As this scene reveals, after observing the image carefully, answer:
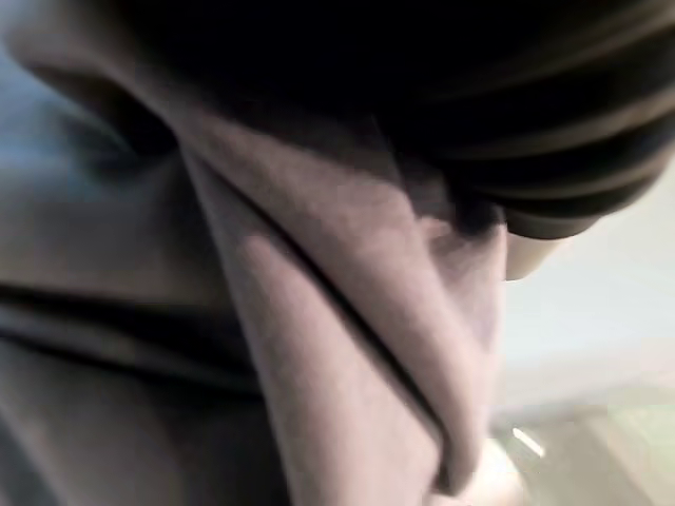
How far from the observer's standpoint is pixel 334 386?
65 millimetres

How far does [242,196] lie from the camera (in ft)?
0.21

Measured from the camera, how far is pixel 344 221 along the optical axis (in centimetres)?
6.2

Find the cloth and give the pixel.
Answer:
(316, 349)

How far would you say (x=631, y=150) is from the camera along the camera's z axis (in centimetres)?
6.3

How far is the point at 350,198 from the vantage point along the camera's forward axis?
0.06 meters

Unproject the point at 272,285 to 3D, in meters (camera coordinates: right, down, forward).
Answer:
(-0.014, 0.003, 0.063)

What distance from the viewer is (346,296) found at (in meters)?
0.07

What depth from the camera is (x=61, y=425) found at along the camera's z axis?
8.0 centimetres

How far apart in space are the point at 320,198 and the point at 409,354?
3.7 cm

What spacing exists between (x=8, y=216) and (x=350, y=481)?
99 mm

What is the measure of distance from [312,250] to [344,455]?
41mm

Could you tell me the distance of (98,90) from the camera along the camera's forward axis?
7.1 centimetres

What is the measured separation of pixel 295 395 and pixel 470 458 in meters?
0.05

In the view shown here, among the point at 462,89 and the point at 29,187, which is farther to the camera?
the point at 29,187

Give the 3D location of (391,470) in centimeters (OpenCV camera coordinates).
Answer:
(1.0, 4.3, 7.2)

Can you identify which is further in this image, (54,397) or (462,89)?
(54,397)
